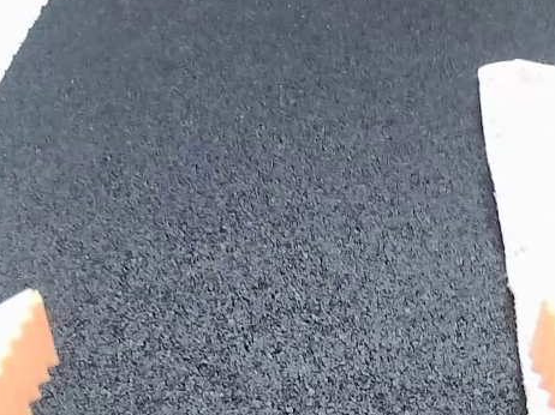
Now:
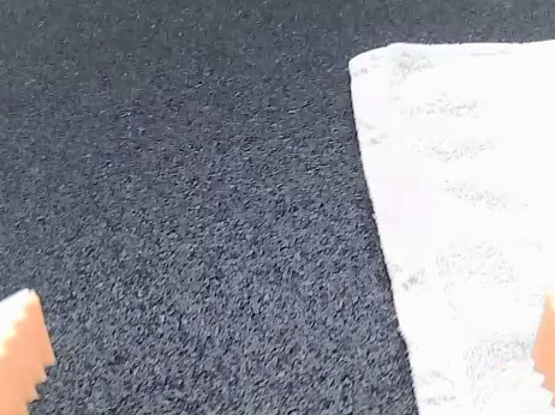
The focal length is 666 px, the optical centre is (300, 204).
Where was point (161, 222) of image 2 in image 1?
[307, 180]
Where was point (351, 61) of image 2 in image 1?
[479, 70]
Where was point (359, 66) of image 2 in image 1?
[487, 75]
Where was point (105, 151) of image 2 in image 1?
[257, 115]
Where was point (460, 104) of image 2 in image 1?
out of view
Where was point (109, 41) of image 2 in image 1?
[261, 23]
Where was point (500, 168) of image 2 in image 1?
out of view
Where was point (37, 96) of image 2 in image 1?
[191, 61]
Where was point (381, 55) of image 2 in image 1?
[505, 68]
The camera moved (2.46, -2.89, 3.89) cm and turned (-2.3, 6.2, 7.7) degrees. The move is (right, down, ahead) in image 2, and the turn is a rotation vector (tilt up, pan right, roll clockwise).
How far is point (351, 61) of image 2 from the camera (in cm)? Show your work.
Same point in image 1: (479, 70)
Lens distortion: too large to triangulate
Depth by eye ≈ 30.8 cm
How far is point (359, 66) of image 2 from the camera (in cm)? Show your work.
Same point in image 1: (487, 75)
Lens distortion: too large to triangulate
Depth by eye ≈ 30.5 cm
